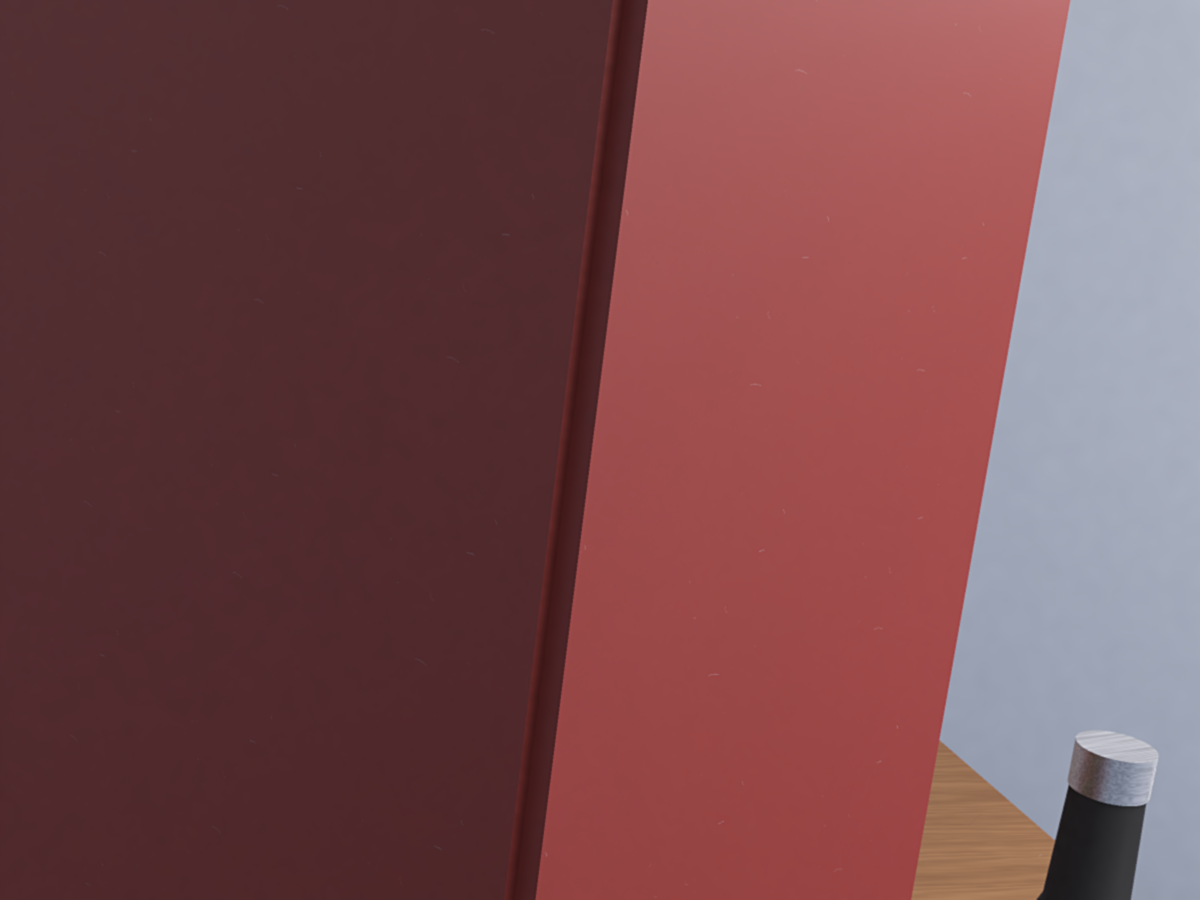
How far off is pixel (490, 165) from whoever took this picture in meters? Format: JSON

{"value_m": 0.383}

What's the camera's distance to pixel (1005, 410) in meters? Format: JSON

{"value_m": 3.243}

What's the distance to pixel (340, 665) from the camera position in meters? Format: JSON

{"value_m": 0.433}

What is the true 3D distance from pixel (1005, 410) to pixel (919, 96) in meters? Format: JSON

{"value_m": 2.890}

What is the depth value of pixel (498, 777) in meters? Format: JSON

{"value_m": 0.397}

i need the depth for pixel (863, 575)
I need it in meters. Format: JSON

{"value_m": 0.470}

